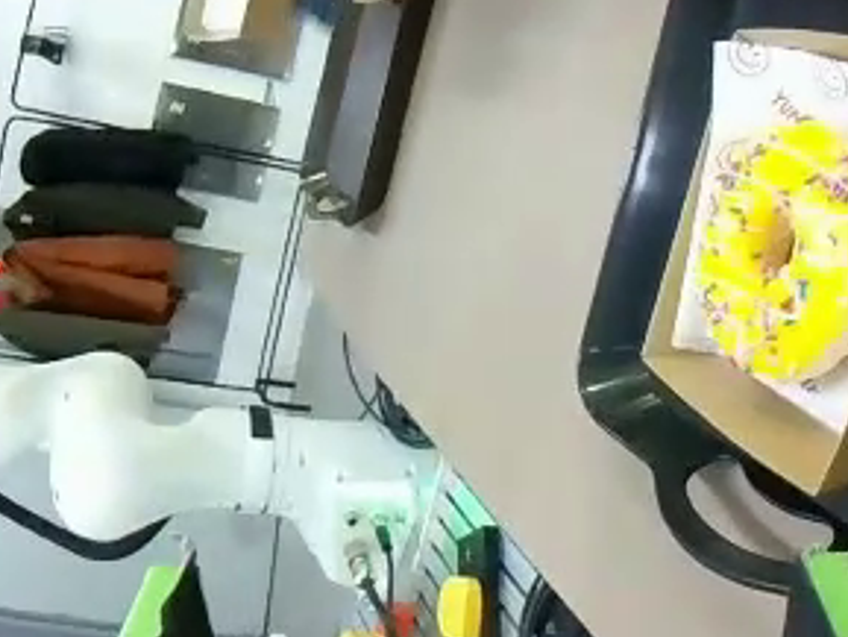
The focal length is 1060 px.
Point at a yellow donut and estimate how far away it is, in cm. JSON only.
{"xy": [796, 268], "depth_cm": 36.1}
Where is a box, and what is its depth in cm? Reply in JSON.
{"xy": [820, 459], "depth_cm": 34.2}
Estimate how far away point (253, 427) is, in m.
1.113
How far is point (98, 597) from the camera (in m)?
4.522
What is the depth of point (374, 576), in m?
1.098
